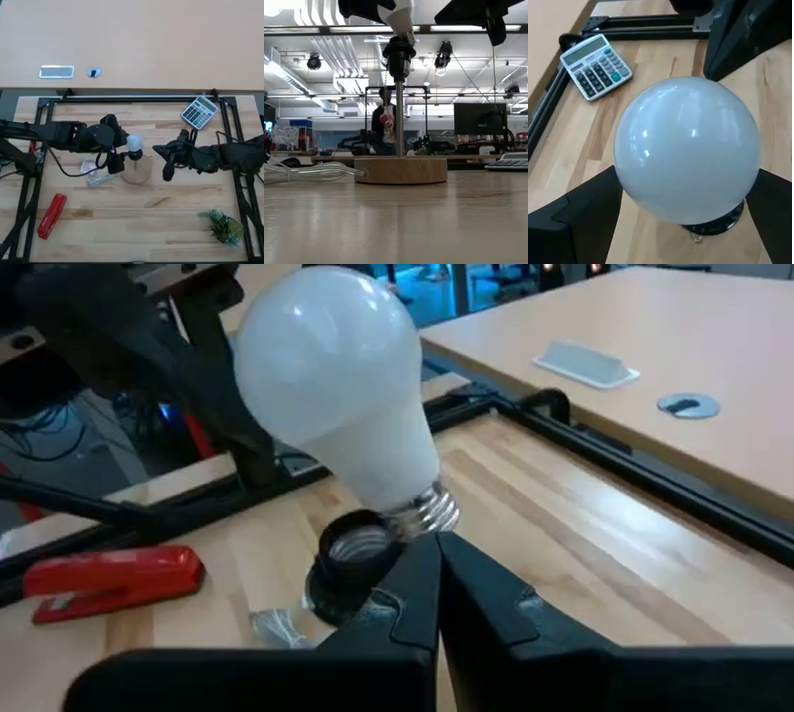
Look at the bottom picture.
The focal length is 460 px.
Quick one: point (555,460) nearer the lens than the bulb at pixel (337,358)? (yes/no) no
how far behind point (31,639), depth-wise, is point (474,369) in meters? Tell me briefly. Something like 0.417 m.
what is distance between point (150,564) and the bulb at pixel (337,358)
(in meters) Tell me briefly. Roughly 0.445 m.
Can you tell how far point (149,285) is from the camera in meters? Answer in a sentence. Point (149,285) sits about 0.166 m away.
whats closer to the camera point (225,623) or point (345,607)
Answer in a sentence. That's point (345,607).
How far away from the viewer does point (150,564) sit in meters? Tell me briefly. About 0.481 m.
